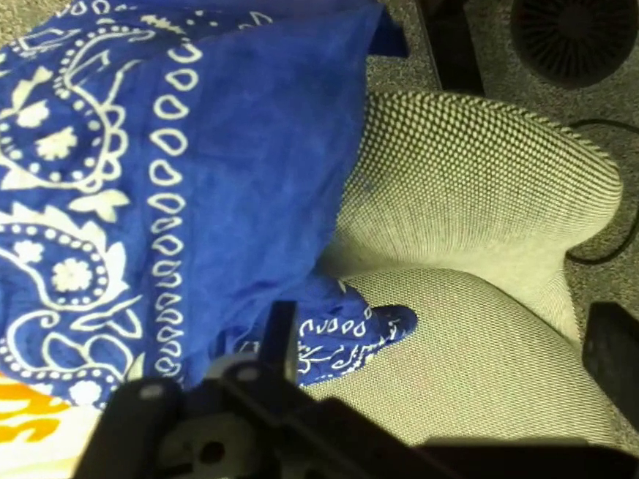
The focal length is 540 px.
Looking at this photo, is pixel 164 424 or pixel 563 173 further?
pixel 563 173

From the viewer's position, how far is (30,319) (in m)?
0.168

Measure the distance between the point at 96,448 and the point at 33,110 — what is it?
114 mm

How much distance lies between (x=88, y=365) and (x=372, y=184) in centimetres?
11.4

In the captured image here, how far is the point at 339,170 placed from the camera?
163 millimetres

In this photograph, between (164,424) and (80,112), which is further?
(80,112)

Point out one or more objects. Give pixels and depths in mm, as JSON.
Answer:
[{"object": "white cloth", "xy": [4, 466], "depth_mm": 236}, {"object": "chair", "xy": [457, 360], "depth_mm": 469}]

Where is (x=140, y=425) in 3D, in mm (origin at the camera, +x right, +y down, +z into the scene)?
(-32, 33, 98)

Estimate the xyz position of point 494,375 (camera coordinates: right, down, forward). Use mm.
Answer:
(156, 122, 471)

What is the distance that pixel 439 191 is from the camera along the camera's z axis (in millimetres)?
209

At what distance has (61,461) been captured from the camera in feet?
0.825

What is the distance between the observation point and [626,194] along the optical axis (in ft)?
2.998

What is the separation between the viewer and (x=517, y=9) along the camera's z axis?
2.853 feet

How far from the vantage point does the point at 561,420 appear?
480 millimetres

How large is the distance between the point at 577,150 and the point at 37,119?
0.186 meters

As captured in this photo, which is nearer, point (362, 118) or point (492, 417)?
point (362, 118)

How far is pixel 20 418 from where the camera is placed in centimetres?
22.1

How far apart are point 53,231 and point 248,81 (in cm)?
7.2
